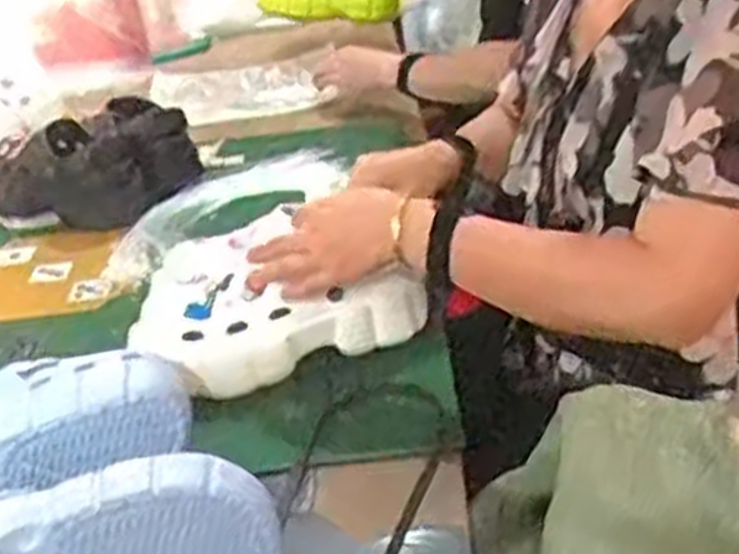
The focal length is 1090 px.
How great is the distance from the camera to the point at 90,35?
7.334 feet

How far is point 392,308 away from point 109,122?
0.669 metres

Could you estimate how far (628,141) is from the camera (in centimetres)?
92.4

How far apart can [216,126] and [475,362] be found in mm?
843

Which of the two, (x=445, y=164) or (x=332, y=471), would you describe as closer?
(x=332, y=471)

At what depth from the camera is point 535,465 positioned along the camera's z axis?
79.6 cm

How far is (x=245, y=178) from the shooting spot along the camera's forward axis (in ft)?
4.681

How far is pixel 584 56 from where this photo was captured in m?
1.030

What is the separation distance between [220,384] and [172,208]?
477mm

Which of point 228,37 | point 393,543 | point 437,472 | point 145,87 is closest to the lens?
point 393,543

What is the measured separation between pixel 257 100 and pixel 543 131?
2.785 feet

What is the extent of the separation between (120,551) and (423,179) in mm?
492

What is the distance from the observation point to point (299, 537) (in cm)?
80.1

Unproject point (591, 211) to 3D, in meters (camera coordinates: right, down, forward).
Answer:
(0.206, -0.061, 1.006)

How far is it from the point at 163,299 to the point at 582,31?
1.560ft

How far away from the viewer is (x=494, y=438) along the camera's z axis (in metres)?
1.176

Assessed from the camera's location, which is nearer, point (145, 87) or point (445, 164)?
point (445, 164)

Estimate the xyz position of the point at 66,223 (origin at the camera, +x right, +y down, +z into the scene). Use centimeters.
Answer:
(-39.2, -6.9, 142.2)

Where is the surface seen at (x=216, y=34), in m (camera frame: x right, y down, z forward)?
(-0.324, -0.513, 2.304)

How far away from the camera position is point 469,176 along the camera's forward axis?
107.2 centimetres

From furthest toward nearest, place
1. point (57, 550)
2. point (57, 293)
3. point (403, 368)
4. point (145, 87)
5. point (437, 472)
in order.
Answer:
point (145, 87)
point (57, 293)
point (403, 368)
point (437, 472)
point (57, 550)

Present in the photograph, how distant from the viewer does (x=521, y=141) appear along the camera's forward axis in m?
1.109

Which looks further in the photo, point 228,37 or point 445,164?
point 228,37
